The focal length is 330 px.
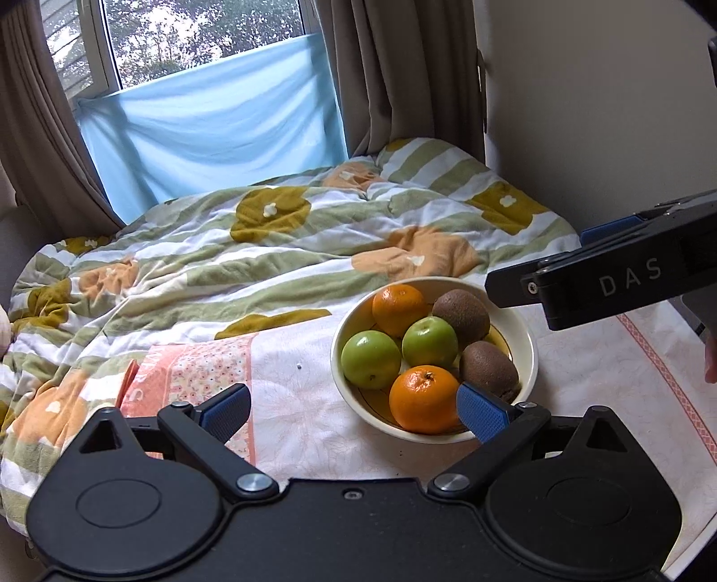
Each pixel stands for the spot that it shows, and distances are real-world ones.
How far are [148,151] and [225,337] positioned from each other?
3.756ft

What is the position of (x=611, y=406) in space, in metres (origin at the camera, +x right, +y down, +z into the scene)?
(0.263, 0.099, 0.257)

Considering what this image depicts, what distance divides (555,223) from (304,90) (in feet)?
3.768

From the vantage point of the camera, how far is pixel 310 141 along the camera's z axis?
4.502ft

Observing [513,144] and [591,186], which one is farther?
[513,144]

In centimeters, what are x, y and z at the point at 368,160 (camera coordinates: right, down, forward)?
(5.8, -59.2, 122.9)

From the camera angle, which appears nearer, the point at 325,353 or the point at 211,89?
the point at 325,353

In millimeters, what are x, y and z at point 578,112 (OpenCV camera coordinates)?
(694, -614, 722)

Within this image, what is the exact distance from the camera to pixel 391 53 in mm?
930

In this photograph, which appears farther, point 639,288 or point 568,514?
point 639,288

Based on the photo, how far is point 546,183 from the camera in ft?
3.338

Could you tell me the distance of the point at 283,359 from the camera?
1.208ft

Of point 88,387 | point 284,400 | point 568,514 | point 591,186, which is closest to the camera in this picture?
point 568,514

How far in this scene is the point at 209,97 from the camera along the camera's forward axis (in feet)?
3.694

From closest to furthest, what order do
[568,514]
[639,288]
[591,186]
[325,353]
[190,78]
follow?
[568,514], [639,288], [325,353], [591,186], [190,78]

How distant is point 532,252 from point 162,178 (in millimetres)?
1513

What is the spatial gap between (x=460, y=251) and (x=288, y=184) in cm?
72.9

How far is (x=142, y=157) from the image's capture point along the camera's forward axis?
3.922 ft

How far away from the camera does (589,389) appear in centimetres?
27.8

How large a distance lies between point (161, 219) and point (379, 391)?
3.881 ft

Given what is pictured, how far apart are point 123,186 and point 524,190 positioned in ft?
5.894

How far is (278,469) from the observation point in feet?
0.900

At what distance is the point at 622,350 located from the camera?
29.9 centimetres
